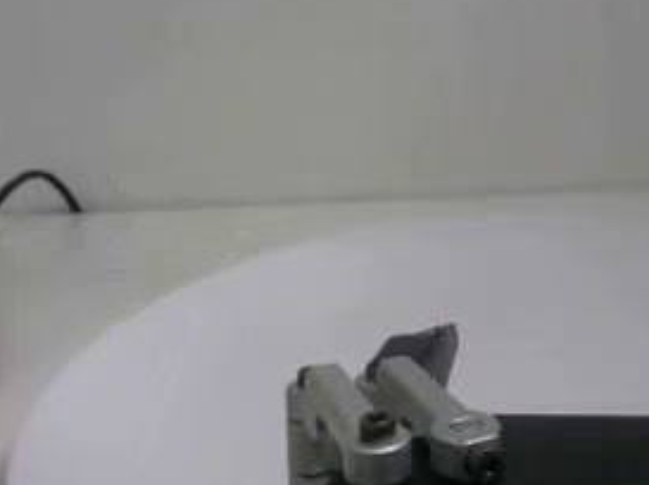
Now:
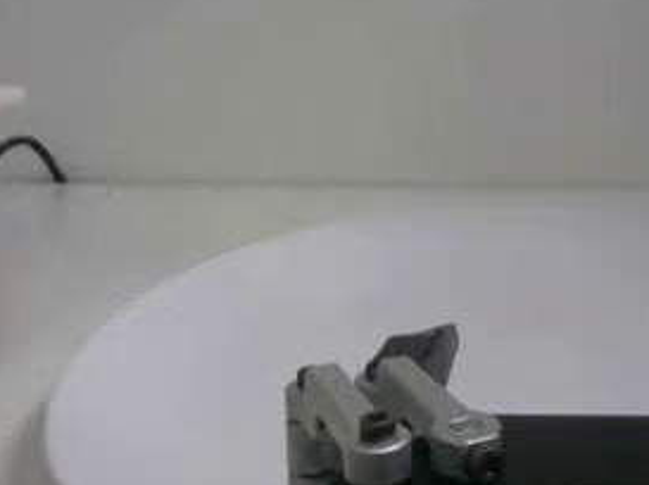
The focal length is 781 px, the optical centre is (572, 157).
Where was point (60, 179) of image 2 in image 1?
[76, 210]
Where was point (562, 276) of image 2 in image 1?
[552, 281]
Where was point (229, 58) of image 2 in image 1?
[228, 81]
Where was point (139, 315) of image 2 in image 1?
[124, 337]
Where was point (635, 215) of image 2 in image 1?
[634, 215]
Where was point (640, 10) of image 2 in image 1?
[630, 9]
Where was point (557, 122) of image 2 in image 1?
[554, 126]
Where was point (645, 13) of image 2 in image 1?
[635, 11]
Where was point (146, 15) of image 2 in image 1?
[146, 44]
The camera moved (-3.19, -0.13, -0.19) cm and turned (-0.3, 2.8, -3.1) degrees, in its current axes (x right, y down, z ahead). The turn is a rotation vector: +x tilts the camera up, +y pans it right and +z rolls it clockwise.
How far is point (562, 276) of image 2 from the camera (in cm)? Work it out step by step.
Match in image 1: (552, 281)
Lens distortion: small
With the camera's turn undone = (552, 281) rotated by (0.3, -2.8, 3.1) degrees = (507, 275)
Disparity in x = 507 - 562 = -55 px
Pixels from centre = 507 - 572 = -65 px
Depth = (focal length × move right - pixels from centre × move ahead) / disparity = (781 × (-3.19) - (-65) × (-0.19)) / (-55) = (-2491.39 - 12.35) / (-55) = -2503.74 / (-55) = 45.5 cm
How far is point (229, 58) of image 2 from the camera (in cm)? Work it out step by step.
Match in image 1: (228, 81)
Lens distortion: small
With the camera's turn undone = (228, 81) rotated by (0.3, -2.8, 3.1) degrees = (186, 55)
Disparity in x = 186 - 229 = -43 px
Pixels from centre = 186 - 572 = -386 px
Depth = (focal length × move right - pixels from centre × move ahead) / disparity = (781 × (-3.19) - (-386) × (-0.19)) / (-43) = (-2491.39 - 73.34) / (-43) = -2564.73 / (-43) = 59.6 cm
